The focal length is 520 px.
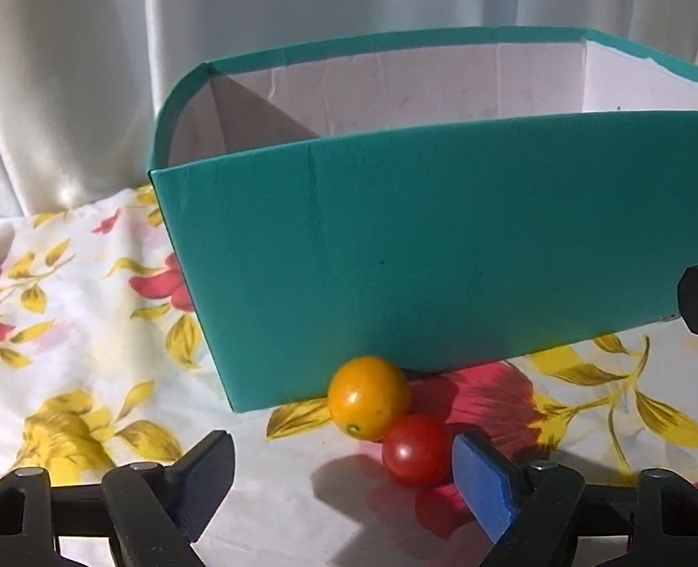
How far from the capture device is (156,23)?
34.8cm

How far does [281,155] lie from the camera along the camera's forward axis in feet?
0.50

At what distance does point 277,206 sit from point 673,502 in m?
0.13

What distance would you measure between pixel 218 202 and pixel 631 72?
300mm

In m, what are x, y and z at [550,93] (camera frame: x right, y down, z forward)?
(0.154, -0.147, 0.363)

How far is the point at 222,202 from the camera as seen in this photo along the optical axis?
159 millimetres

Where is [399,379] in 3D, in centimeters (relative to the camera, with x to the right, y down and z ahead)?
(1.8, 3.4, 18.6)

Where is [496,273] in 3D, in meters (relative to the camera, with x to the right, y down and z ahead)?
(0.055, -0.004, 0.190)

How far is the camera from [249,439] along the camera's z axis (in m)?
0.20

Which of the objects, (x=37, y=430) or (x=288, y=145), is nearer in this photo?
(x=288, y=145)

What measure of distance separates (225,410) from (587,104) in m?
0.34

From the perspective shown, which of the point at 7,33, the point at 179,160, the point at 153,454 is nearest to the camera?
the point at 153,454

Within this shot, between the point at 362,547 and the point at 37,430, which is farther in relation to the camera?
the point at 37,430

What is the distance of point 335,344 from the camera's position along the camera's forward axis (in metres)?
0.20

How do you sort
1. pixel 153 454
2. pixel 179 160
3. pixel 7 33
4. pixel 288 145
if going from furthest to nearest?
pixel 7 33, pixel 179 160, pixel 153 454, pixel 288 145

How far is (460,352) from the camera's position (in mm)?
211

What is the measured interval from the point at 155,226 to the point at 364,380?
24.6 cm

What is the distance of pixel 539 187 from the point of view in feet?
0.56

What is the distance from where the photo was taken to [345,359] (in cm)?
20.2

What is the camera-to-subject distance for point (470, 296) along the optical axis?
0.20 m

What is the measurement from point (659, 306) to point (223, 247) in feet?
0.65

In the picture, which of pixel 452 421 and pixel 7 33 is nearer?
pixel 452 421

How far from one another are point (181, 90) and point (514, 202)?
19.8 cm
